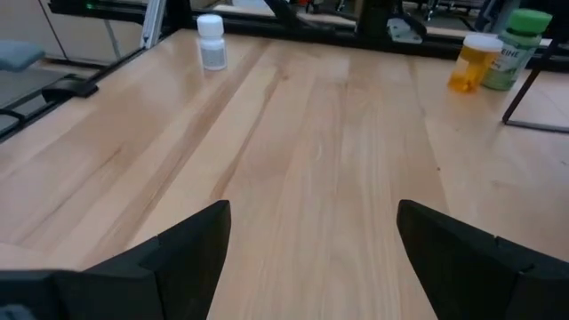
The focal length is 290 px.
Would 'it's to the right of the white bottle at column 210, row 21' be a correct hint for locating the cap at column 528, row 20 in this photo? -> yes
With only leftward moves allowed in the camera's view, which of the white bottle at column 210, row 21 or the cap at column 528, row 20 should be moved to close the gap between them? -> the cap
